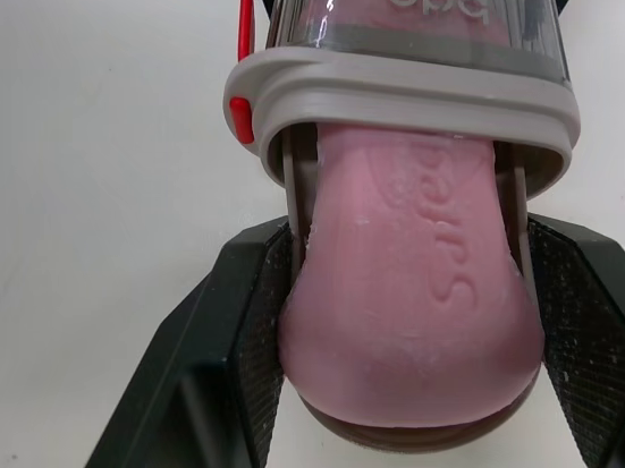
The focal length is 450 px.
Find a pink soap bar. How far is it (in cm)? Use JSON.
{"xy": [410, 321], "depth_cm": 7.0}
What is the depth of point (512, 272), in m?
0.077
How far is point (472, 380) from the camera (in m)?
0.071
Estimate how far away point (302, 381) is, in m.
0.074
